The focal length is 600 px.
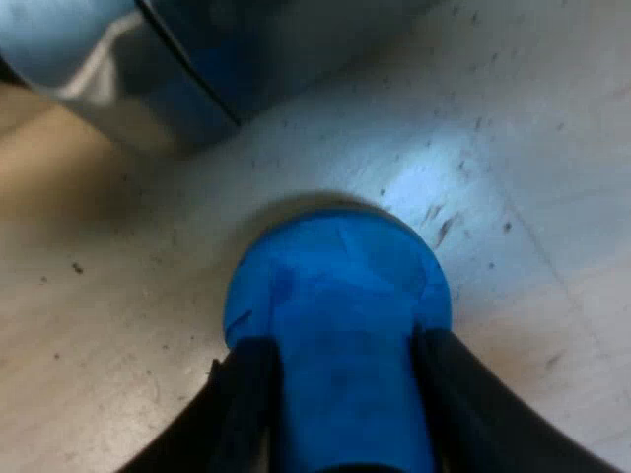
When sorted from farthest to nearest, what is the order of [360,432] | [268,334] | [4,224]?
[4,224] → [268,334] → [360,432]

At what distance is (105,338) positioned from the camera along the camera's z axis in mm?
146

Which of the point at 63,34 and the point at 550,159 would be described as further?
the point at 550,159

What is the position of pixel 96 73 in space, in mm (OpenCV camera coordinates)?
(-33, -26, 87)

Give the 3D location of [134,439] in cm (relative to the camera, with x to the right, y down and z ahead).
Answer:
(-4.7, 4.7, 15.0)

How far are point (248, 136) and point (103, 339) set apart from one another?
0.198 feet

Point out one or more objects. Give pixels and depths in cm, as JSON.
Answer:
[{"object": "espresso machine", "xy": [148, 69], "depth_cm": 8.9}, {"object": "pale tabletop", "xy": [513, 148], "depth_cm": 14.8}, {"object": "blue tamper", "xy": [340, 286], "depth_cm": 11.3}]

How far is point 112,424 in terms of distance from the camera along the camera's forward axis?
14.9 centimetres

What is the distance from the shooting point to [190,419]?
0.281 ft

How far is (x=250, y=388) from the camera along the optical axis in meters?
0.09

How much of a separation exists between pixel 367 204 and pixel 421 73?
3.4cm

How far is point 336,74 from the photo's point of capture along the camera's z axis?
14.1 cm

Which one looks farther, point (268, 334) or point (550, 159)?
point (550, 159)

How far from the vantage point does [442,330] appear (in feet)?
0.39

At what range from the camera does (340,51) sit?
0.11 meters

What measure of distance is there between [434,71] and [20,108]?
0.10 m

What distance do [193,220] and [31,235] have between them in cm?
3.7

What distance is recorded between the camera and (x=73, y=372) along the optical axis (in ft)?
0.48
